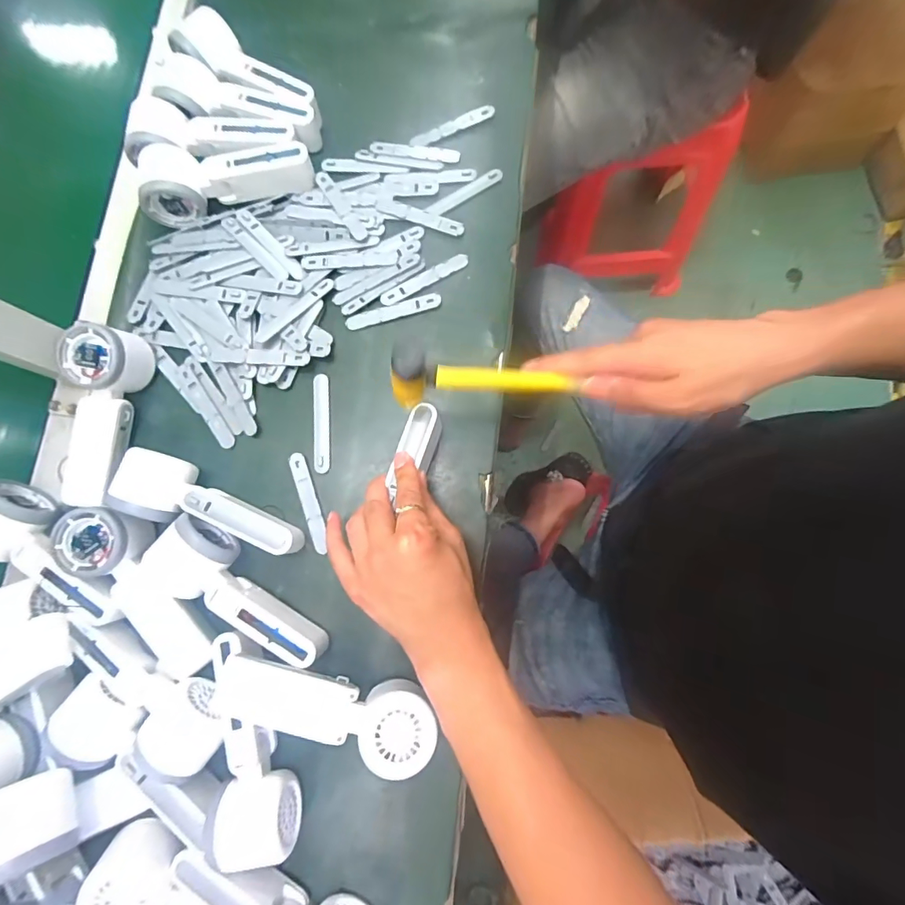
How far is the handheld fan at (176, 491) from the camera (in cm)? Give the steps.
Opposite edges: (113, 475), (304, 538)
True size ≈ 17.6 cm
Size in the image = √((304 − 113)² + (538 − 475)²) = 201 px
Focal length ≈ 460 px
Distance from the camera = focal length × true size ÷ size in the image = 460 × 17.6 ÷ 201 = 40.3 cm
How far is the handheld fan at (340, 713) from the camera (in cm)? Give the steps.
Opposite edges: (221, 665), (436, 749)
True size ≈ 17.6 cm
Size in the image = √((436 − 221)² + (749 − 665)²) = 231 px
Distance from the camera = focal length × true size ÷ size in the image = 460 × 17.6 ÷ 231 = 35.0 cm
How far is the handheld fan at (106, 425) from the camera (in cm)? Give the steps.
Opposite edges: (93, 323), (97, 506)
True size ≈ 17.1 cm
Size in the image = √((97 − 93)² + (506 − 323)²) = 183 px
Distance from the camera = focal length × true size ÷ size in the image = 460 × 17.1 ÷ 183 = 43.0 cm
